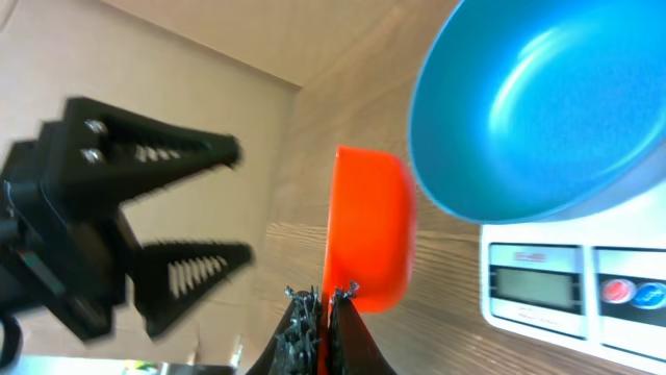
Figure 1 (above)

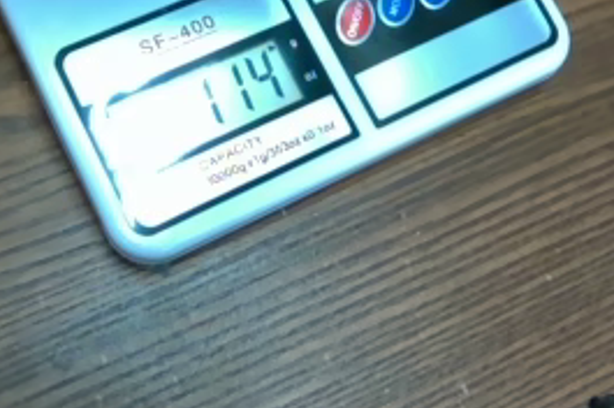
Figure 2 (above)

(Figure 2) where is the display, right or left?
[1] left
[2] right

1

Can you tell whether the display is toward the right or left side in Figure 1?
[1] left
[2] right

2

